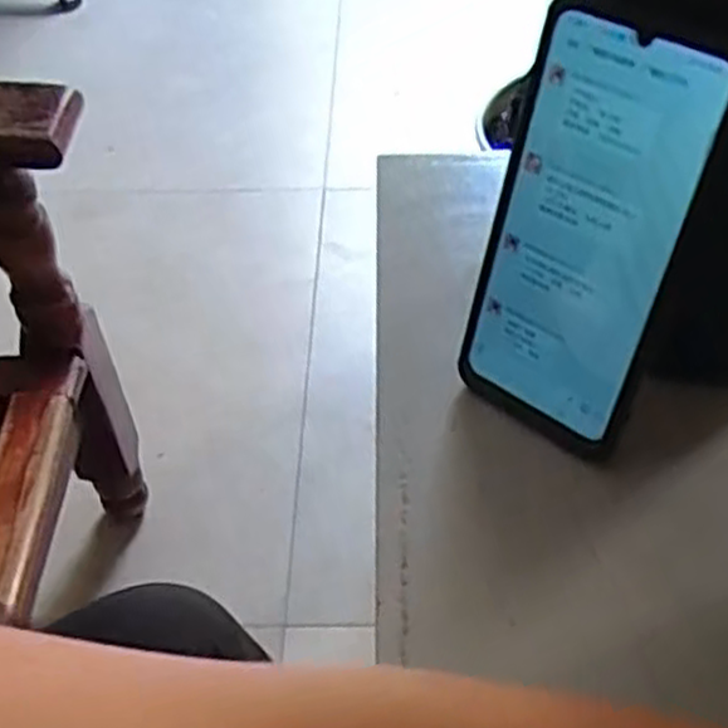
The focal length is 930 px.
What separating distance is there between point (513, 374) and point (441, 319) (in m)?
0.069

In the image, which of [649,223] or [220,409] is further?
[220,409]

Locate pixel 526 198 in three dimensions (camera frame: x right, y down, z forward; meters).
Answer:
(0.063, -0.064, 0.356)

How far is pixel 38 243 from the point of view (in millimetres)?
770

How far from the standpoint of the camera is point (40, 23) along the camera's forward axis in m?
2.413

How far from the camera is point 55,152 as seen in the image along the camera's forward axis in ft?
2.225

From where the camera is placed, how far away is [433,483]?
0.382 meters

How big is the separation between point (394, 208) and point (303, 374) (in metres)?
0.739

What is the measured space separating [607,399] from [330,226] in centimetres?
117.0

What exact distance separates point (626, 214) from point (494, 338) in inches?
3.34

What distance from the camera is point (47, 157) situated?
682 mm

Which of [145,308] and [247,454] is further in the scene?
[145,308]

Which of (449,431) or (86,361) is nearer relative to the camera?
(449,431)

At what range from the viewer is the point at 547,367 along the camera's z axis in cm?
38.0

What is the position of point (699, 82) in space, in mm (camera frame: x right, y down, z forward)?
(110, -93, 301)

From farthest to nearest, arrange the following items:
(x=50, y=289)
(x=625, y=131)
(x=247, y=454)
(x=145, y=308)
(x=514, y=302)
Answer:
1. (x=145, y=308)
2. (x=247, y=454)
3. (x=50, y=289)
4. (x=514, y=302)
5. (x=625, y=131)

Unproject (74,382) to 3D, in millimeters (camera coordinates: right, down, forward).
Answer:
(-263, 17, 852)

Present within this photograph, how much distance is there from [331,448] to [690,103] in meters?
0.901

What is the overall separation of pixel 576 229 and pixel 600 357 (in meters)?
0.051

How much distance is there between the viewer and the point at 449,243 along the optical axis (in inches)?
19.55

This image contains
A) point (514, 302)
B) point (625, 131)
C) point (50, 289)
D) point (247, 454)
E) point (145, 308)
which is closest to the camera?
point (625, 131)

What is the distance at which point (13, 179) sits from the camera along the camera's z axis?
72.6 centimetres

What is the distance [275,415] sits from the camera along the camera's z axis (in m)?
1.190
